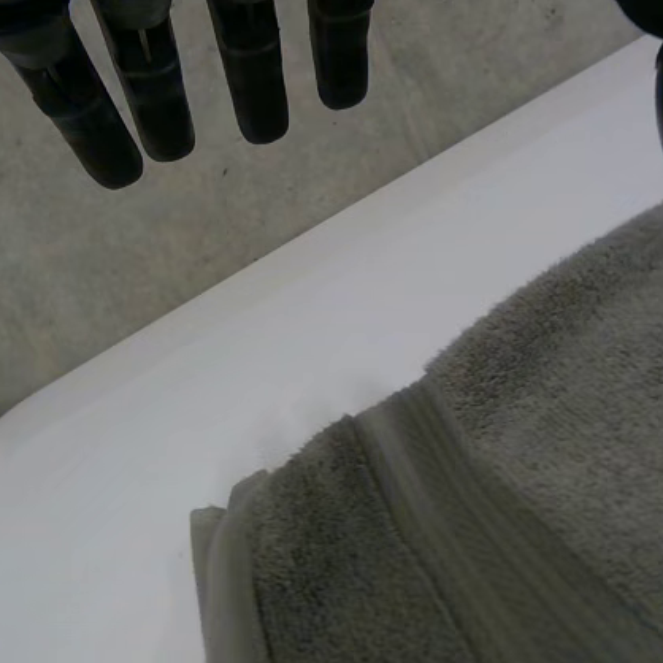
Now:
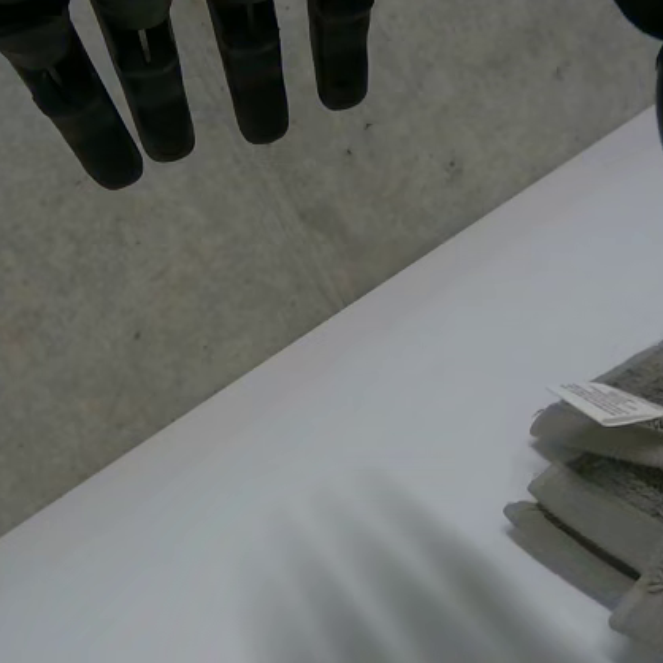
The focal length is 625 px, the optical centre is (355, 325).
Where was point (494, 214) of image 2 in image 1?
[592, 69]
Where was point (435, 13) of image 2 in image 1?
out of view
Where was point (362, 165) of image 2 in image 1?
[459, 6]
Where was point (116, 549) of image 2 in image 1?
[217, 353]
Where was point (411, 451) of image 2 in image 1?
[522, 257]
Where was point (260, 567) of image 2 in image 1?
[372, 351]
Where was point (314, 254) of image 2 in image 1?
[403, 100]
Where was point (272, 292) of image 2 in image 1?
[358, 137]
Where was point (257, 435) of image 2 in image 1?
[350, 261]
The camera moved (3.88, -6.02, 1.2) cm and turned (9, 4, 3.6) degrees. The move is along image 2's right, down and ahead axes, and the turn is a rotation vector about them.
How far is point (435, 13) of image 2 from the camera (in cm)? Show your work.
In image 1: out of view, so can't triangulate
Depth by eye ≈ 73.5 cm
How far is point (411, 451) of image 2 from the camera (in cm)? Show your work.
In image 1: (522, 257)
Lens distortion: small
Without the rotation = (522, 257) rotated by (-9, -4, -3.6) degrees = (474, 347)
Shift in y = 347 − 451 = -104 px
Pixels from centre = 347 − 325 = 22 px
Depth = (focal length × move down − pixels from centre × move ahead) / shift = (625 × (-6.02) − 22 × 1.2) / (-104) = (-3762.5 − 26.4) / (-104) = -3788.9 / (-104) = 36.4 cm
